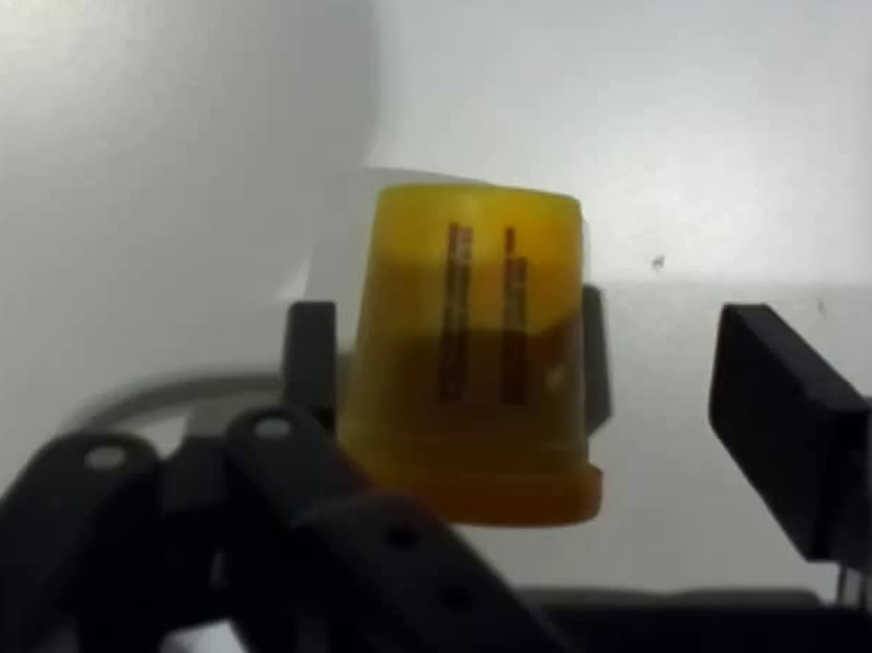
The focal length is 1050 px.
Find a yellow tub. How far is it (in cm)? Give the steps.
Location: (473, 341)
Endpoints: (469, 184), (469, 523)
Span in the image = 523 - 184 = 339 px
Actual span ≈ 5.6 cm
Distance from the camera = focal length * actual span / span in the image = 1050 * 5.6 / 339 = 17.3 cm
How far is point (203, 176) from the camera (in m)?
0.211
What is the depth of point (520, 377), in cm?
16.6
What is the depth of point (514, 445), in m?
0.161
